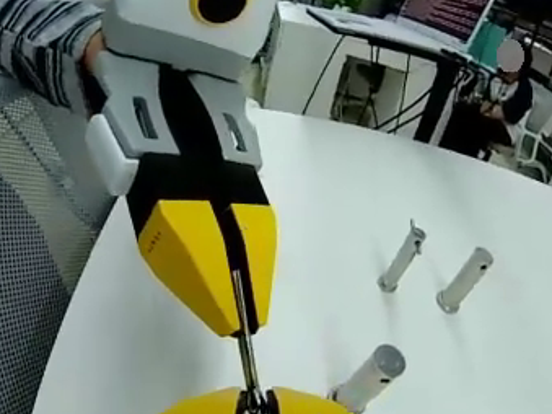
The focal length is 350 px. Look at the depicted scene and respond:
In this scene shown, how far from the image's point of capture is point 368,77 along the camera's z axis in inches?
94.78

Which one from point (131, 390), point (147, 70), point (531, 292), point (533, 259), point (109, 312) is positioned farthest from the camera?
point (533, 259)

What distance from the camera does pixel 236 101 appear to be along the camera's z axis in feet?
0.565

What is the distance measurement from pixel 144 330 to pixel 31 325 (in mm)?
97

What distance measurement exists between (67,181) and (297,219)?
22.1 cm

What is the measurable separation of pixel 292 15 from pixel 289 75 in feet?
1.563

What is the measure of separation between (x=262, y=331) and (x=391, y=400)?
10.3 centimetres

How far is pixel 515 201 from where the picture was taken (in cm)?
49.9

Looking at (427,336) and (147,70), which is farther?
(427,336)

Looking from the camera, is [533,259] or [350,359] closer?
[350,359]

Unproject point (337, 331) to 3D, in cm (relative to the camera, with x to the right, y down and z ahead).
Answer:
(4.7, 9.0, 23.8)

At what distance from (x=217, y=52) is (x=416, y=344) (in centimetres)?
24.2

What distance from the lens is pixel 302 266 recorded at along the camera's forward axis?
28.4 cm

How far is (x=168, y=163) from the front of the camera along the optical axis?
0.384ft

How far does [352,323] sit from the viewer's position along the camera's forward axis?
0.809ft

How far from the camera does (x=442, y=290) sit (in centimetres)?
28.7

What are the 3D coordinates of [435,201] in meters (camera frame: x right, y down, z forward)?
(0.211, -0.011, 0.422)

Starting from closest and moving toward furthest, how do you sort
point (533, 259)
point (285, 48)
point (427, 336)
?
point (427, 336) → point (533, 259) → point (285, 48)

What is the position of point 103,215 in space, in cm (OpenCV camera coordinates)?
(-17.1, 0.7, 31.4)

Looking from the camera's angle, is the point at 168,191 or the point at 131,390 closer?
the point at 168,191

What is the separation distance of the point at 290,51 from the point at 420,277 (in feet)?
5.831

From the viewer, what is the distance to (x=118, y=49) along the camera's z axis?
0.131 metres

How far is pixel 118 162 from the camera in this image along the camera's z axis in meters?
0.111
